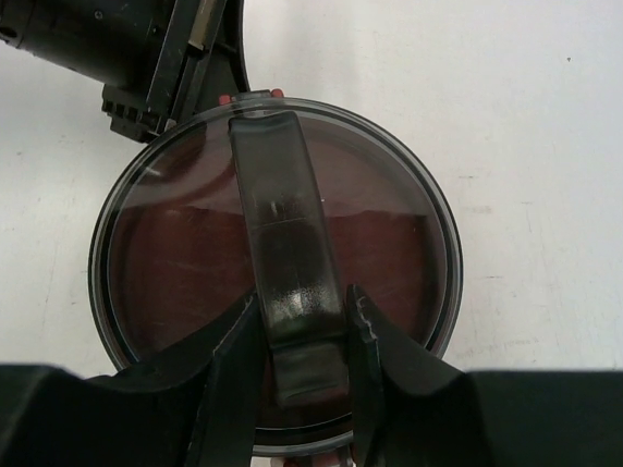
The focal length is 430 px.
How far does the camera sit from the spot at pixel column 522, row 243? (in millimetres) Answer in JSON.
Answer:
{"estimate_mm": 333}
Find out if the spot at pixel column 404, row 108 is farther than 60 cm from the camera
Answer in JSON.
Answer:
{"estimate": false}
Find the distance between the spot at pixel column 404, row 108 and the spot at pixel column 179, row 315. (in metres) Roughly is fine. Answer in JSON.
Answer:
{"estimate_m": 0.29}
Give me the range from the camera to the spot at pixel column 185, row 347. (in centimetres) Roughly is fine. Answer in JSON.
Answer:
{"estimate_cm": 9}
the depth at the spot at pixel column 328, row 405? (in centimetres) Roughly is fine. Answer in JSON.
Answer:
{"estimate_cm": 14}
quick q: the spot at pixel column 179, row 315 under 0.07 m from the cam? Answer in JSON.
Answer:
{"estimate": false}
